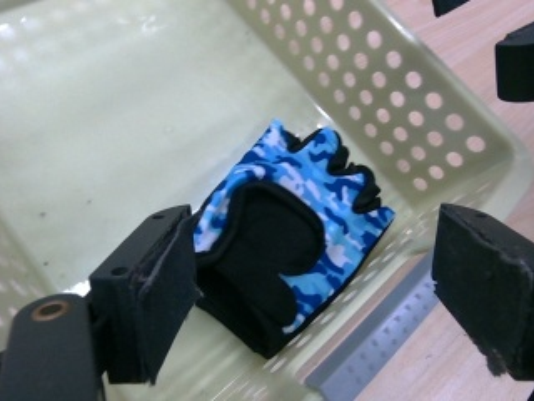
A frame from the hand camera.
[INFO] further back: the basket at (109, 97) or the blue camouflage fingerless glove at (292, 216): basket
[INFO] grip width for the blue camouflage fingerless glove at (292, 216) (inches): 3.2
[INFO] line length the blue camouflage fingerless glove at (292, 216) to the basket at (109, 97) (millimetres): 136
